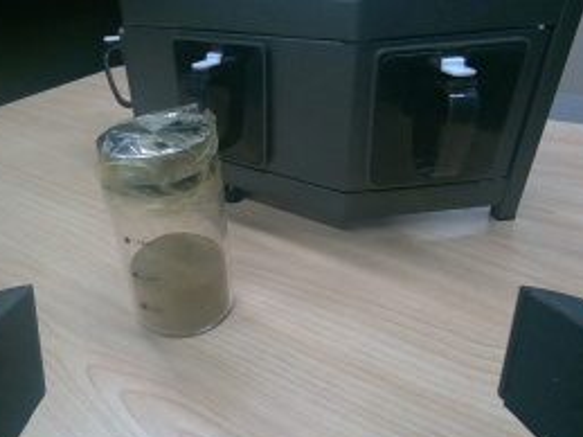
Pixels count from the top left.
The upright jar located at (169, 221) has a depth from the camera of 0.225 m.
For the upright jar located at (169, 221), the width is 0.052 m.
Lengthwise, the upright jar located at (169, 221) comes in at around 0.113 m.
